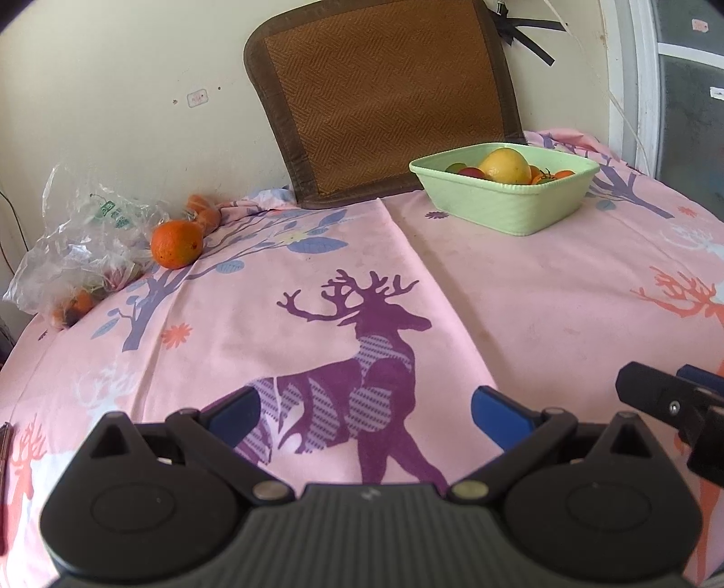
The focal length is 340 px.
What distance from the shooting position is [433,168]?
1.193ft

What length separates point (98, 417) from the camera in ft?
0.64

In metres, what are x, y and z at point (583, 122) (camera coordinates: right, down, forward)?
(0.414, -0.367, 0.481)

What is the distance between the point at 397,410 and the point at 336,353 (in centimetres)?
5.8

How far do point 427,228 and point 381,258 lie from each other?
66 mm

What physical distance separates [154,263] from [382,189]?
344mm

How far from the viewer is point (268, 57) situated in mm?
369

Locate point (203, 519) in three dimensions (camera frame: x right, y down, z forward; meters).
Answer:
(-0.030, 0.037, 0.046)

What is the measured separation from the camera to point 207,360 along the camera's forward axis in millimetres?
226

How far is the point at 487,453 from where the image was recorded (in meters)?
0.14

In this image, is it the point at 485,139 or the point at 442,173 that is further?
the point at 485,139

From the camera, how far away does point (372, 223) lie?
35.4cm

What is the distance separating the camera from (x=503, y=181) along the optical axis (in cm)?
29.1

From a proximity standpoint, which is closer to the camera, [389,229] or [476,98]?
[389,229]

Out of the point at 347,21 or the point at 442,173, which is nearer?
the point at 442,173

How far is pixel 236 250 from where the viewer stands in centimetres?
37.3

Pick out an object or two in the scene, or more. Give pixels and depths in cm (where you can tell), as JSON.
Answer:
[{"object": "brown woven mat", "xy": [385, 99], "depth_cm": 43.0}, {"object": "clear plastic bag", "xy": [81, 253]}, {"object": "yellow fruit", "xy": [506, 165], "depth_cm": 28.8}, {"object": "pink deer-print cloth", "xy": [543, 294], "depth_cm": 21.4}, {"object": "orange", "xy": [177, 244], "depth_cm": 35.1}, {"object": "green bowl", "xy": [502, 206], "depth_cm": 26.3}]

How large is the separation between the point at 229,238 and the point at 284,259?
0.15 m
